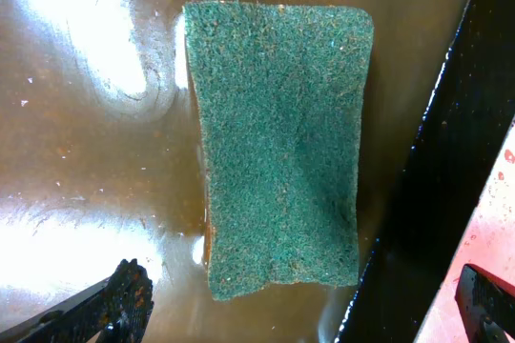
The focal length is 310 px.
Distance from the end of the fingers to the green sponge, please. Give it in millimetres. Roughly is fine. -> about 51 mm
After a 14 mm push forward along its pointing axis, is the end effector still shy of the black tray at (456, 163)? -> yes
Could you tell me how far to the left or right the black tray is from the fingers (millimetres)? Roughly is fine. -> right by 53 mm
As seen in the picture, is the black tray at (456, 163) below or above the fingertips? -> above
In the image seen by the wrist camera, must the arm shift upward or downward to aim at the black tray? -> up
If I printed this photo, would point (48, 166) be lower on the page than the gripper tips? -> no
